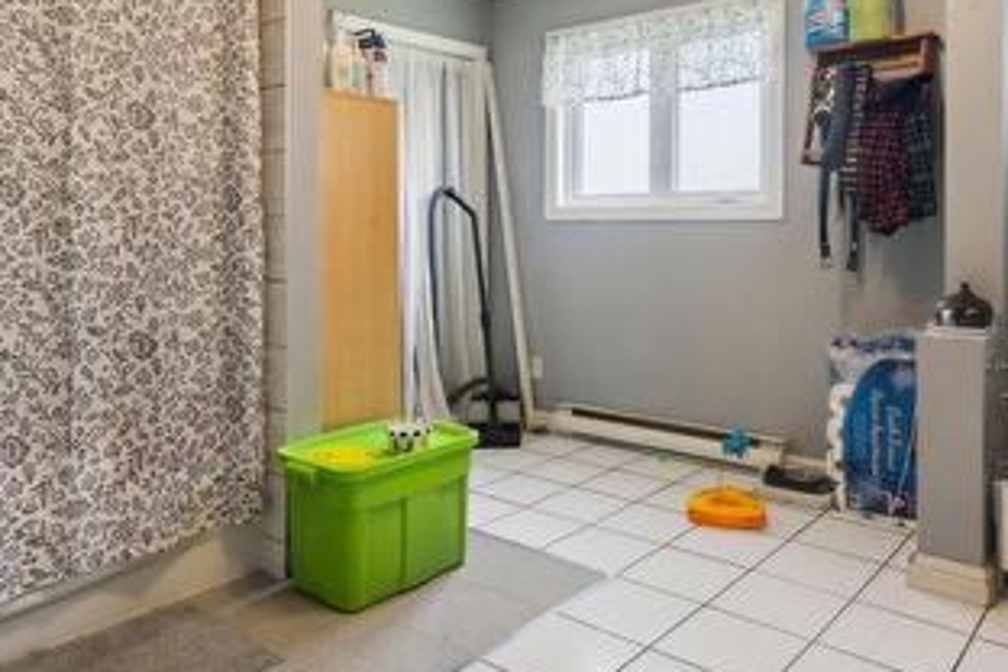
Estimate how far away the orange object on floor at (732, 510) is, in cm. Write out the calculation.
Edges: (685, 504), (767, 509)
True size ≈ 28.5 cm
Apparent size = √((767 − 685)² + (509 − 504)²) = 82 px
Focal length ≈ 790 px
Depth = focal length × true size / apparent size = 790 × 28.5 / 82 = 274.6 cm
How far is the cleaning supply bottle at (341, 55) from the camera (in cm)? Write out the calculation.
Edges: (342, 28), (342, 89)
True size ≈ 22.8 cm
Apparent size = 89 − 28 = 61 px
Depth = focal length × true size / apparent size = 790 × 22.8 / 61 = 295.3 cm
